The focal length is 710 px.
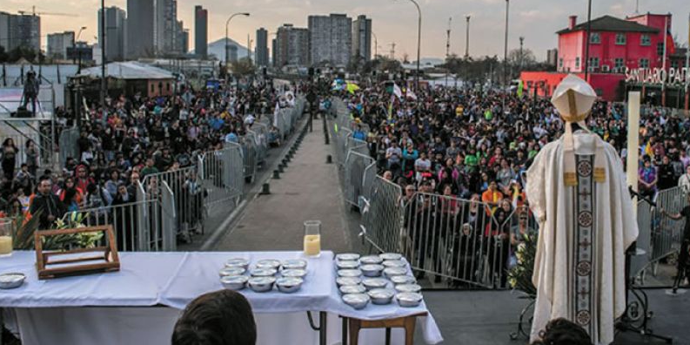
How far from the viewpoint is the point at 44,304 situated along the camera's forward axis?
196 inches

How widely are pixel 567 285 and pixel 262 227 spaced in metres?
9.31

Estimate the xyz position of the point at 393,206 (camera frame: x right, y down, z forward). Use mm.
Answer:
(751, 516, 11009)

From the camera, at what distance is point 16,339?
553cm

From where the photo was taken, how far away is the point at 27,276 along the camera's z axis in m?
5.35

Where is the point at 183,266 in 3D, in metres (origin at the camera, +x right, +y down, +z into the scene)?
(-1.28, 0.74, 5.66)

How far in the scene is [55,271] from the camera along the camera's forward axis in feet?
17.4

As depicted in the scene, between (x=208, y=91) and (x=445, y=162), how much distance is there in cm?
4263

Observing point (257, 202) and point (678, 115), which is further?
point (678, 115)

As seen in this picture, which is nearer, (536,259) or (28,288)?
(28,288)

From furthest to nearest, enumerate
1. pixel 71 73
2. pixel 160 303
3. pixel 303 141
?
pixel 71 73
pixel 303 141
pixel 160 303

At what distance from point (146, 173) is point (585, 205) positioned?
911 cm

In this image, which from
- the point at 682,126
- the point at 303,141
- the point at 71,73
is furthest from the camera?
the point at 71,73

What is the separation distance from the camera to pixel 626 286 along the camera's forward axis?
691 cm

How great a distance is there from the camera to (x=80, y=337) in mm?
5575

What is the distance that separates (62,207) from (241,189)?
784cm

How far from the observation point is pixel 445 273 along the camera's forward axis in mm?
9987

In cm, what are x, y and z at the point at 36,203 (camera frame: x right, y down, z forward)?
(-416, 42, 963)

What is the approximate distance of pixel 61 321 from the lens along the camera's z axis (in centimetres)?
552

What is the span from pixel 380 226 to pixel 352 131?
13477 mm

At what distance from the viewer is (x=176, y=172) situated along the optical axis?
41.2 ft

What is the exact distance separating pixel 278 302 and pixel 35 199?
6.03 meters

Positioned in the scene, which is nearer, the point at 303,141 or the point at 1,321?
the point at 1,321
